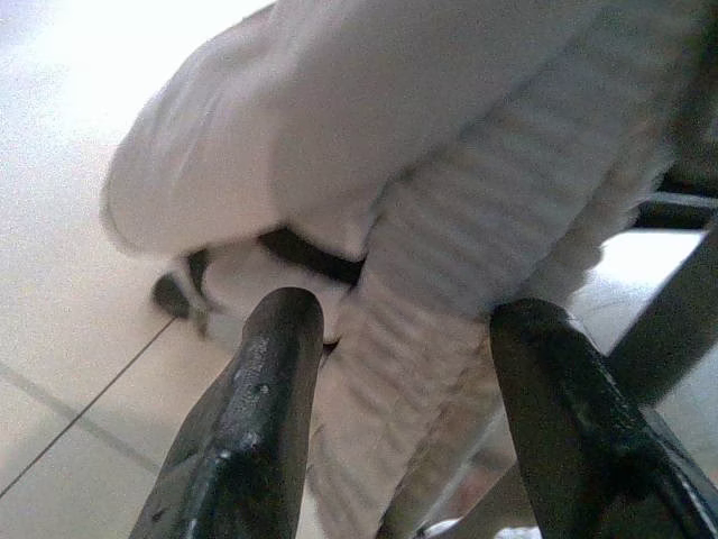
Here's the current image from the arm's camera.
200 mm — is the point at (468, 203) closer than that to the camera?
Yes.
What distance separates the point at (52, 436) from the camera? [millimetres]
About 565 mm.
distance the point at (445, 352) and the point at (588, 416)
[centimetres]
About 4.0 cm.
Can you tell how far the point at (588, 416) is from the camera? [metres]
About 0.064 m.
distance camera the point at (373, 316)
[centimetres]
About 11.0 cm.
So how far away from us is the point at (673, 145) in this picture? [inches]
About 3.4 in.
